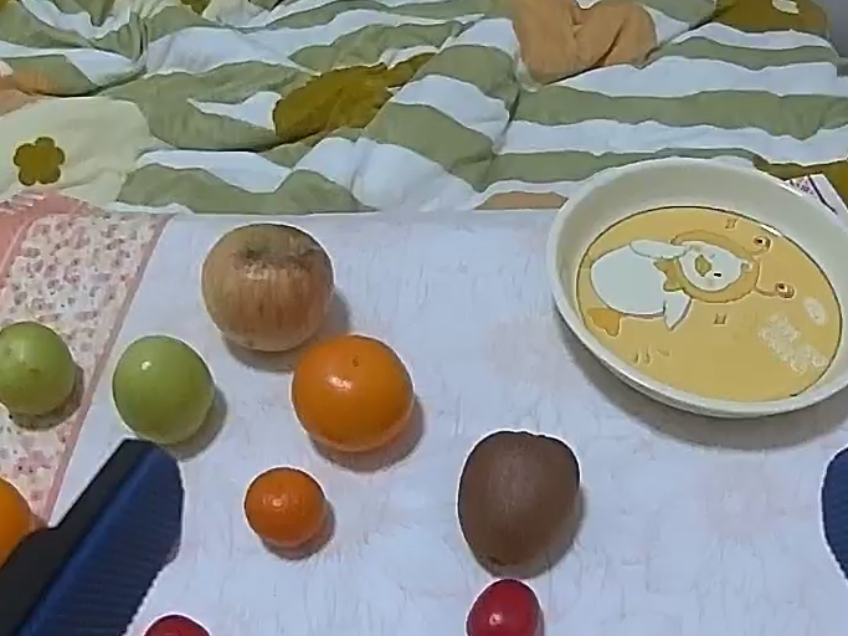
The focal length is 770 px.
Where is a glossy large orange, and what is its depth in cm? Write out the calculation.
Pixel: (353, 389)
Endpoints: (292, 393), (412, 393)
Apparent size = 412 - 292 = 120 px
Actual size ≈ 5.8 cm
Distance = focal length × actual size / apparent size = 770 × 5.8 / 120 = 37.2 cm
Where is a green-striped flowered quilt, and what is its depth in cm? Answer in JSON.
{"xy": [297, 59], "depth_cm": 101.5}
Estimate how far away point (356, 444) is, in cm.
34.7
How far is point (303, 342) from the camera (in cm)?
42.0
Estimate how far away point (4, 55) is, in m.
0.94
